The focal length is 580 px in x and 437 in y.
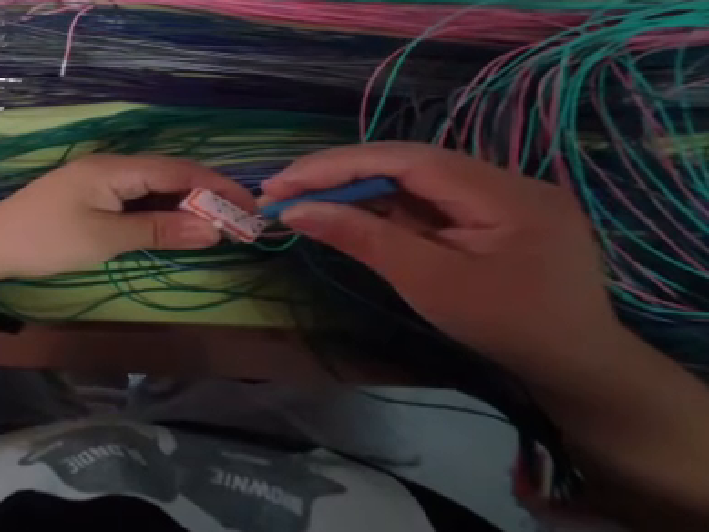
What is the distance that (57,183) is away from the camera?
0.21 meters

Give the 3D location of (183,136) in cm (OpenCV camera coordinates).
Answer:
(-8.3, -9.2, 32.0)

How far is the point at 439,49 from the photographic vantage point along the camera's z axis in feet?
1.21

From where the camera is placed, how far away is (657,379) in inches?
9.69

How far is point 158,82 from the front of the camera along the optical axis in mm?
327

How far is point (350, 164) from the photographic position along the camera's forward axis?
7.74 inches

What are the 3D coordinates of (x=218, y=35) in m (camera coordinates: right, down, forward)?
(-0.068, -0.186, 0.347)

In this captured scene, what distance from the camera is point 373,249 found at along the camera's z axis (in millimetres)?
212

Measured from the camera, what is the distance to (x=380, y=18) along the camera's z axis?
394 millimetres

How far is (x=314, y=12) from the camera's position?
37.6 centimetres

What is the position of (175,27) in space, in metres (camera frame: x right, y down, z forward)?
(-0.092, -0.192, 0.334)

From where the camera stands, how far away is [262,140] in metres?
0.33
